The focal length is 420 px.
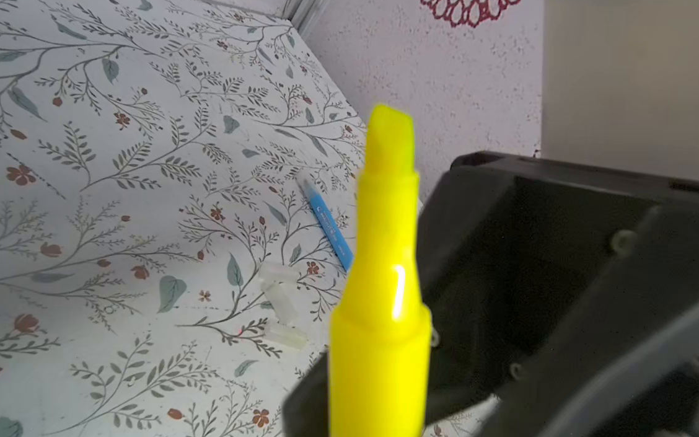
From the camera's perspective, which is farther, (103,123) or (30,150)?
(103,123)

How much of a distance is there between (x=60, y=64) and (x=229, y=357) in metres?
0.274

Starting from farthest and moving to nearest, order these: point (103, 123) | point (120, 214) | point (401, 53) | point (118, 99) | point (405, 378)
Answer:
1. point (401, 53)
2. point (118, 99)
3. point (103, 123)
4. point (120, 214)
5. point (405, 378)

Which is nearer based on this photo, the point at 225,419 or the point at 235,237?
the point at 225,419

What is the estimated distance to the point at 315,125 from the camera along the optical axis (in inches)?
22.81

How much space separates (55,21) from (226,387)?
343 mm

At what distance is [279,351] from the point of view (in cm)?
34.1

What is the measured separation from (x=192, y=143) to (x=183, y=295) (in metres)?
0.160

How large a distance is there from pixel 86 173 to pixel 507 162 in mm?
326

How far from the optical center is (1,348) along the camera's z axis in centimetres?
24.0

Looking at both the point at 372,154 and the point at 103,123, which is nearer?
the point at 372,154

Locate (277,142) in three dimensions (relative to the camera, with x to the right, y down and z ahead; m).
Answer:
(-0.082, -0.080, 0.508)

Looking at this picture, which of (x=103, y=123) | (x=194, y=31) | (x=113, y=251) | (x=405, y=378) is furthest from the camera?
(x=194, y=31)

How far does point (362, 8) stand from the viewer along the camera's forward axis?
75.1cm

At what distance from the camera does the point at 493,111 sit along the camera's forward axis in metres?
0.658

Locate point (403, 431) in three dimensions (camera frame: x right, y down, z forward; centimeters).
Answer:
(0.8, 2.9, 5.7)

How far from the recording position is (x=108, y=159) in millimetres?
358

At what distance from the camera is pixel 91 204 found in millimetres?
326

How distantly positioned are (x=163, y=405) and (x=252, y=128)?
308 millimetres

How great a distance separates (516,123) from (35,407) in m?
0.636

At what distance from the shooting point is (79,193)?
0.326 meters

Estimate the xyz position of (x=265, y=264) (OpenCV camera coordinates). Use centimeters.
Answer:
(-7.6, 4.1, 38.7)

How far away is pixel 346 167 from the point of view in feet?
1.854
